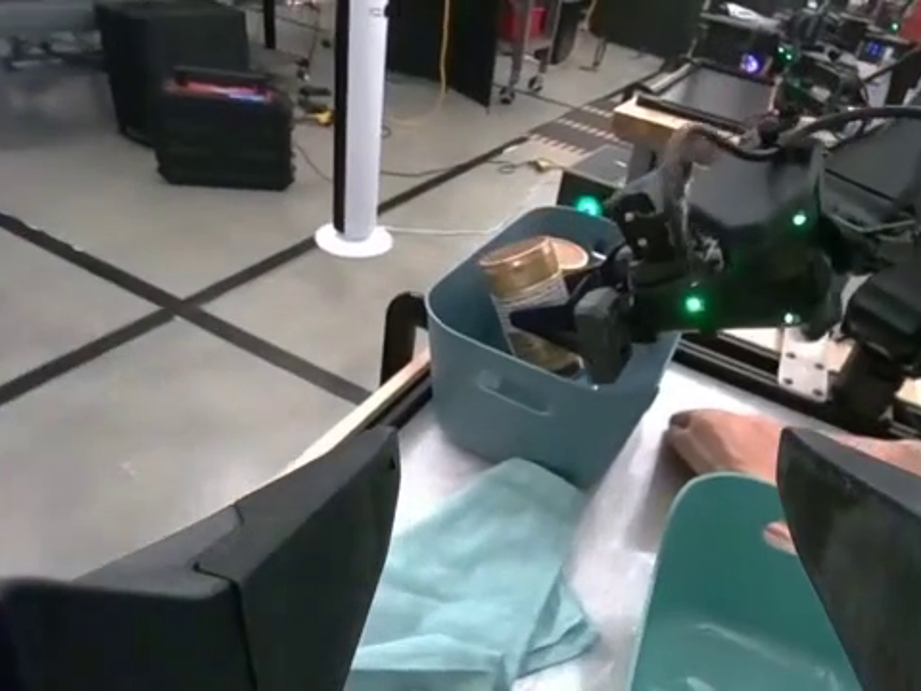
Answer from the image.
The tan-lidded jar seen at (522,271) is positioned to the gripper's left.
With respect to the gripper tips, the lateral displacement of the dark blue bin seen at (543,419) is 7 millimeters left.
Along where the gripper points, the separation between its tips and the tan-lidded jar seen at (522,271) is 379 millimeters.
Counting only the direction the gripper points, the dark blue bin is ahead of the jaw tips by 304 millimeters.
